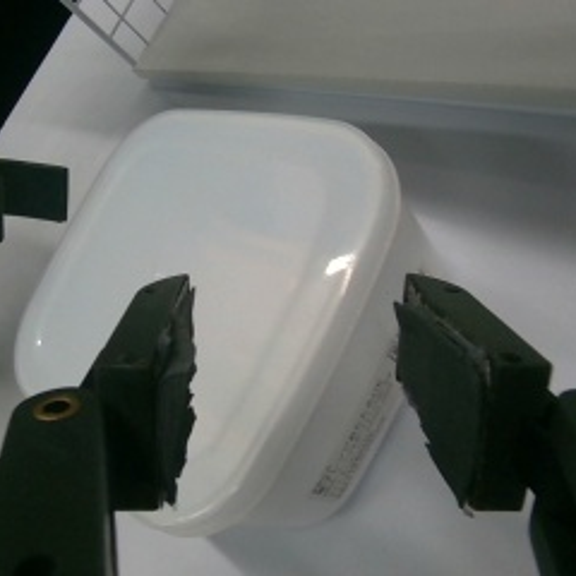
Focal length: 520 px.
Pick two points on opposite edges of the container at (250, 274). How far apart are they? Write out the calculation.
Physical span ~ 13.2 cm
Edges: (71, 228), (402, 409)
Apparent span = sqrt((402 - 71)**2 + (409 - 228)**2) = 377 px
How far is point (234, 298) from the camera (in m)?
0.135
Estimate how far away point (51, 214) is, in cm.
23.1
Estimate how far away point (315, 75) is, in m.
0.226
